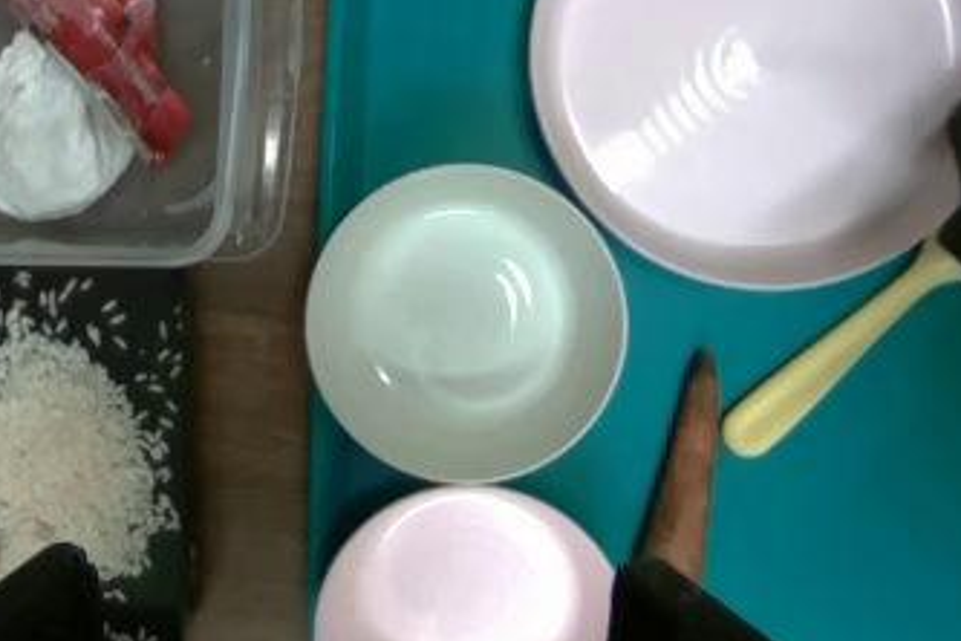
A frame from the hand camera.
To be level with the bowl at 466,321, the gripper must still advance 26.6 cm.
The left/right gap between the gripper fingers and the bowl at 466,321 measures 4.4 cm right.
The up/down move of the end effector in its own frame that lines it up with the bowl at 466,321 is 11.9 cm down.
